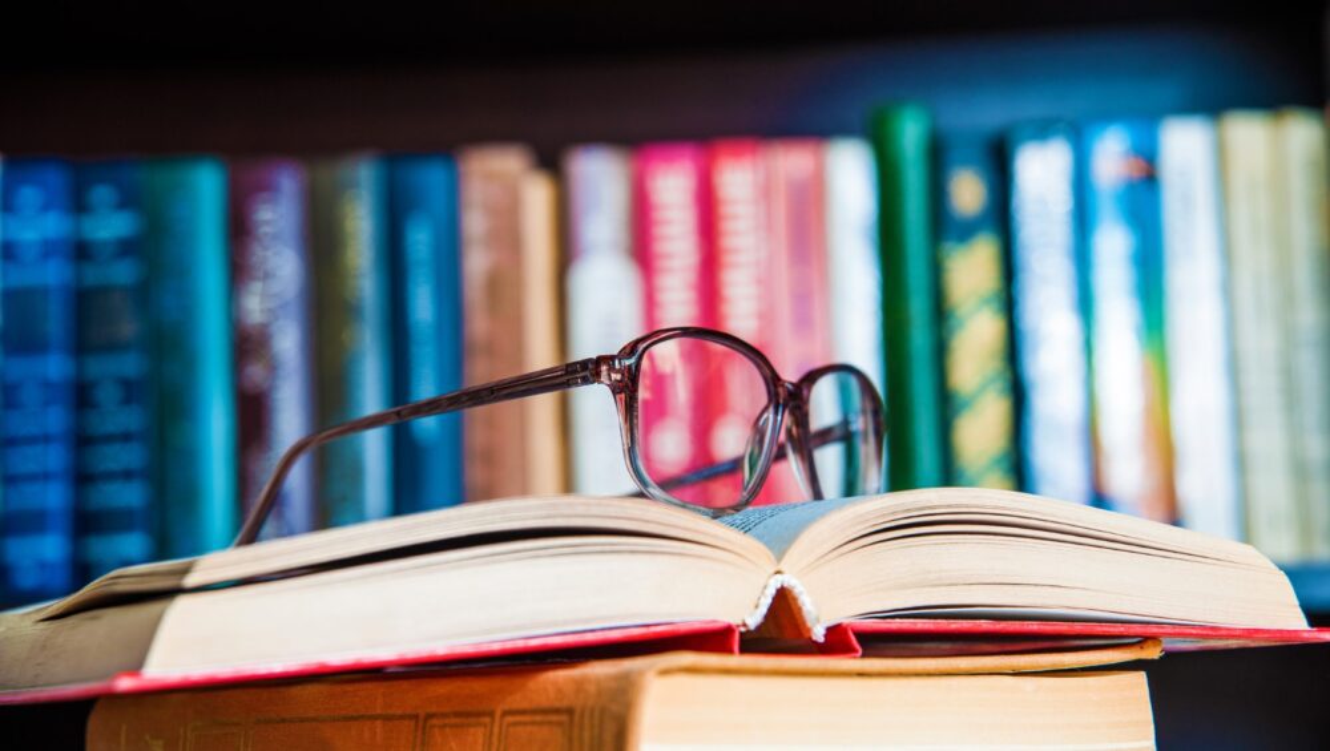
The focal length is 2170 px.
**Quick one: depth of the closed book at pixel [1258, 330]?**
It's roughly 29.7 inches from the lens.

